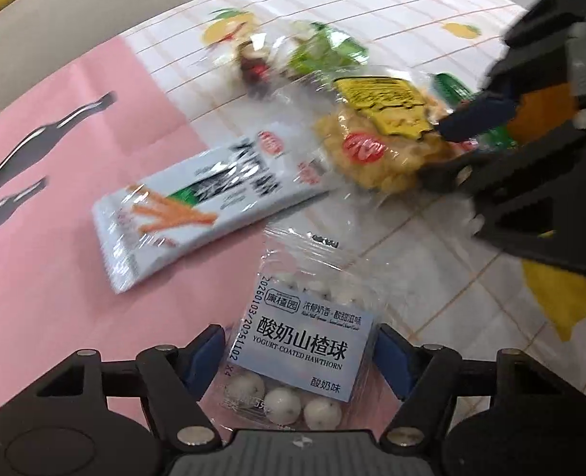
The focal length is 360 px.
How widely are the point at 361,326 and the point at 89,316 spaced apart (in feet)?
0.466

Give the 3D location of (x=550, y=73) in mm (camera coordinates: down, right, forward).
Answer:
(-66, 101, 103)

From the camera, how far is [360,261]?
18.0 centimetres

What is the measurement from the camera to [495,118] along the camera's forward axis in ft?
0.460

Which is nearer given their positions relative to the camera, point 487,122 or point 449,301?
point 487,122

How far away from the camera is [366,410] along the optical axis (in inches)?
5.72

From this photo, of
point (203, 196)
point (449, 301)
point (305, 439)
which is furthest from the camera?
point (203, 196)

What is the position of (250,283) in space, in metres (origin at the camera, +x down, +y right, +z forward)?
(0.023, -0.021, 0.176)

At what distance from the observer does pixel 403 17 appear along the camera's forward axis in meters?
0.298

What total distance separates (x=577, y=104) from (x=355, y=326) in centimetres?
11.3

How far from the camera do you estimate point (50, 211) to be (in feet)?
0.667

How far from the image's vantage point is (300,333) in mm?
136

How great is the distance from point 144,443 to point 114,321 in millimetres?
131

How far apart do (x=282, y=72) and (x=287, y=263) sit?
0.125 meters

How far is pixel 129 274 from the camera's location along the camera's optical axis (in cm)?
17.2

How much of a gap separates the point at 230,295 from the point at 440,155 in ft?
0.432

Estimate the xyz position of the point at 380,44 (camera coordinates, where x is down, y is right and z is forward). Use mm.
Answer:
(-168, 74, 270)

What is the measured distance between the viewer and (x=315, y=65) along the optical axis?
0.208 m

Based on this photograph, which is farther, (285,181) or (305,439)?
(285,181)

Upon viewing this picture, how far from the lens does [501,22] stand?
0.306m

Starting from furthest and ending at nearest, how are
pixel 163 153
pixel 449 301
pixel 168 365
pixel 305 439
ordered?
pixel 163 153 > pixel 449 301 > pixel 168 365 > pixel 305 439

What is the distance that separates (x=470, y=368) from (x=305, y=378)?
65mm
